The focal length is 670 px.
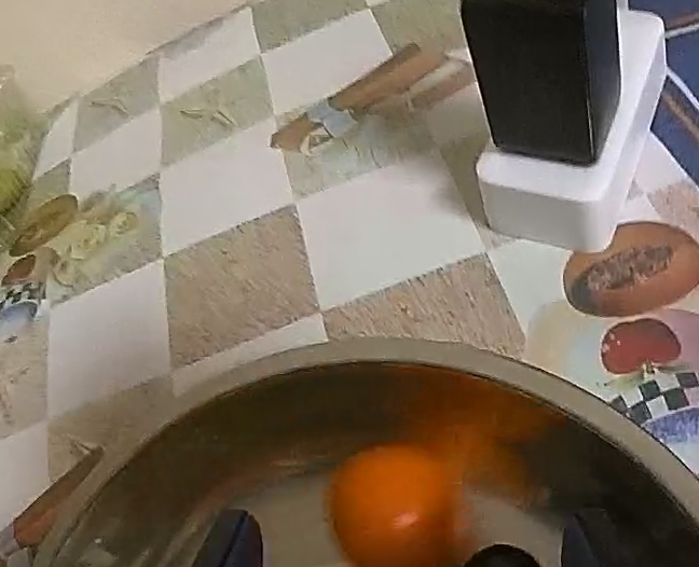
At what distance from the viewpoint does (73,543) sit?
0.637ft

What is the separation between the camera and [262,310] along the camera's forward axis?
25.8 centimetres

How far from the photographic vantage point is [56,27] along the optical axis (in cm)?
38.5

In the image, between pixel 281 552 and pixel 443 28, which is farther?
pixel 443 28

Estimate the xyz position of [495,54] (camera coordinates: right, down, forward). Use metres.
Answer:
(0.042, -0.069, 0.185)

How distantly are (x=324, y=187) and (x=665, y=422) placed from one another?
0.170m

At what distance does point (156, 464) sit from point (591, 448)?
0.135 meters

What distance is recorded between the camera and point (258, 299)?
10.33 inches

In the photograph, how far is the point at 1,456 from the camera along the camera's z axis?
263 mm

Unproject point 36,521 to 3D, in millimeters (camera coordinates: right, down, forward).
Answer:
(-132, 94, 239)

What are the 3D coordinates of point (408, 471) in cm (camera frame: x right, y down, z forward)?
(1.5, 4.8, 16.5)

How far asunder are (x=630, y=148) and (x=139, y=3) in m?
0.318

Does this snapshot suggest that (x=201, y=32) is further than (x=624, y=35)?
Yes

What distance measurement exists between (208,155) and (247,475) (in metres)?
0.174

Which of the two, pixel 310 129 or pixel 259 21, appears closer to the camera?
pixel 310 129

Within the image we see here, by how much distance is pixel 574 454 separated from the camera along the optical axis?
16.6cm

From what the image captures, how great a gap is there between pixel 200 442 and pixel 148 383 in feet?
0.205

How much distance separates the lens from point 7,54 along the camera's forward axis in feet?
1.275

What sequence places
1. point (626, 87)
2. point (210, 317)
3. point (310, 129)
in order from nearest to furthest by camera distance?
point (626, 87) < point (210, 317) < point (310, 129)

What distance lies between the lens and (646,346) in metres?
0.198

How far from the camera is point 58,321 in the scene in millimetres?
296

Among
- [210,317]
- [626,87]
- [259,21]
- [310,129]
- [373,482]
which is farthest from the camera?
[259,21]

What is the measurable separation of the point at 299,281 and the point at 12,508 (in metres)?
0.158
